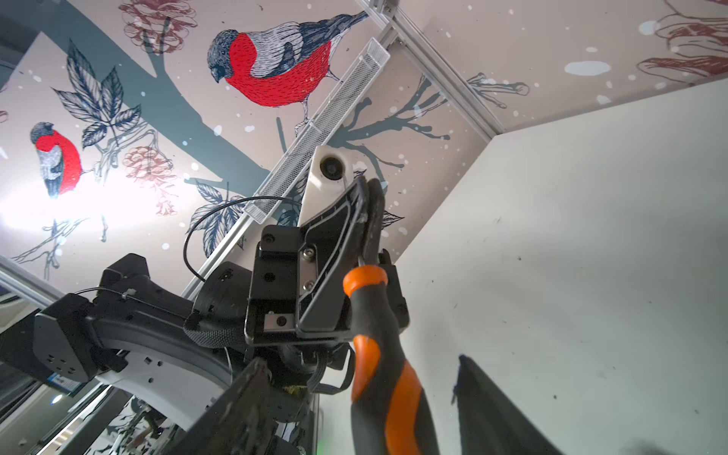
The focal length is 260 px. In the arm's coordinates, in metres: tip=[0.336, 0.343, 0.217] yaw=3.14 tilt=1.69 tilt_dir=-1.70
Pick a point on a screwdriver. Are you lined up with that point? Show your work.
Screwdriver: pixel (378, 393)
Going straight down, the gripper lands at: (360, 369)
Offset right in the image ≈ 0.008 m
Offset up in the image ≈ -0.015 m
Image right, in the arm's axes = (cos(yaw), sin(yaw)) = (cos(3.14), sin(3.14)) = (-1.000, 0.002)
Image up, in the arm's axes = (-sin(yaw), cos(yaw)) = (-0.002, -1.000)
Move = offset right × image right + offset up × image up = 0.008 × (-1.000, 0.002) + (-0.015) × (-0.002, -1.000) = (-0.008, 0.015) m
Goal = tip + move = (0.336, 0.343) + (-0.008, 0.015) = (0.328, 0.358) m
Length of the move = √((-0.008)² + 0.015²) = 0.017 m
Lined up (within 0.02 m)? 0.017 < 0.02, so yes
